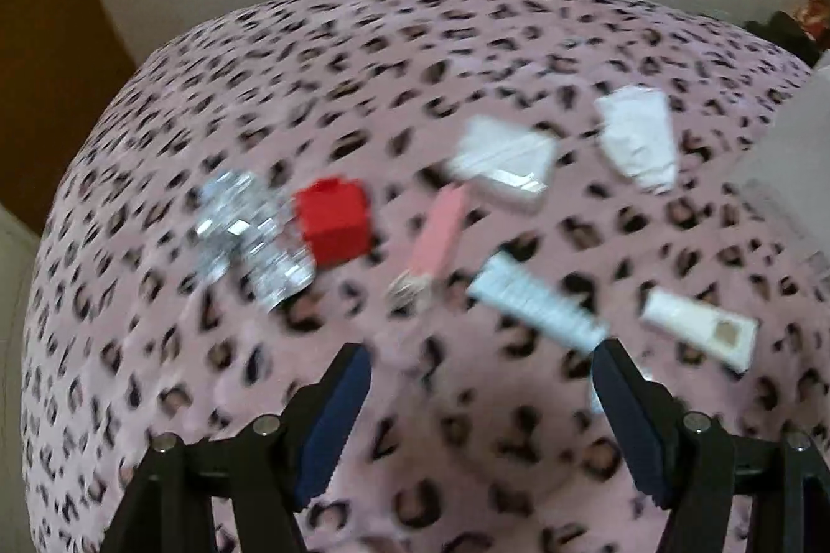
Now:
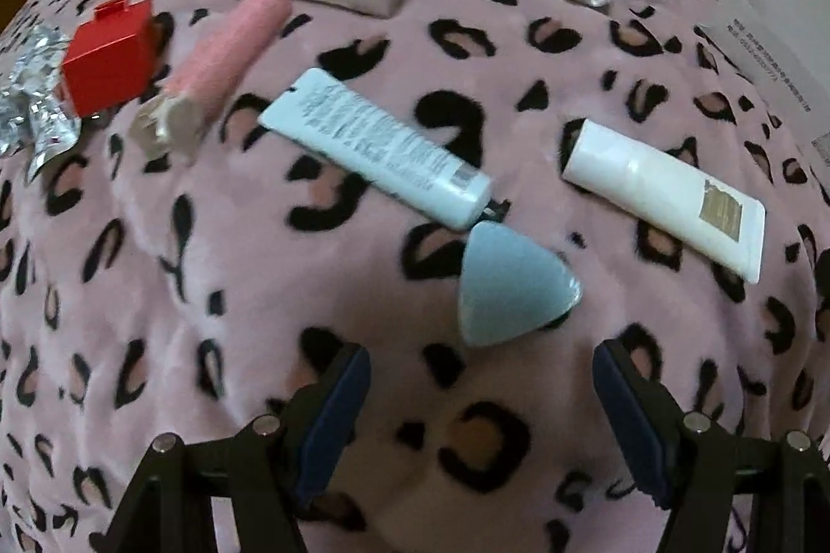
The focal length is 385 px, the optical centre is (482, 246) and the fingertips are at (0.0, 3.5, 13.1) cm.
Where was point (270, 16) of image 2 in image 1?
[461, 214]
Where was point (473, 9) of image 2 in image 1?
[585, 206]
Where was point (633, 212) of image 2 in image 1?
[675, 339]
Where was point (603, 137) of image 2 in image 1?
[662, 299]
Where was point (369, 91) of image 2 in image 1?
[534, 272]
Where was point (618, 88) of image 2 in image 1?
[670, 256]
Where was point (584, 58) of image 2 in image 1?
[651, 236]
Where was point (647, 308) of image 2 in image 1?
[684, 390]
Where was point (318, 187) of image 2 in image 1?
[516, 334]
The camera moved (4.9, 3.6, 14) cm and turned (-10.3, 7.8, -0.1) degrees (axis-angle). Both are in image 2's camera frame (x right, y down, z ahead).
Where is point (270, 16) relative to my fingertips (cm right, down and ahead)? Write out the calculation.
Same point in image 1: (461, 214)
Lens distortion: too large to triangulate
Estimated depth ≈ 14.3 cm
Right of the camera ≈ -10.5 cm
Down from the camera ≈ -11.4 cm
From the fingertips = (right, down, depth) - fingertips = (-10.5, -11.4, 14.3) - (0.0, 3.5, 13.1) = (-10.5, -14.9, 1.2) cm
Would the fingertips close on that exact spot? no
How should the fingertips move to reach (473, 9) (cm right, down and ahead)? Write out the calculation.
Same point in image 1: (585, 206)
Lens distortion: too large to triangulate
Estimated depth ≈ 17.8 cm
Right of the camera ≈ -0.5 cm
Down from the camera ≈ -12.7 cm
From the fingertips = (right, down, depth) - fingertips = (-0.5, -12.7, 17.8) - (0.0, 3.5, 13.1) = (-0.5, -16.2, 4.7) cm
Would the fingertips close on that exact spot? no
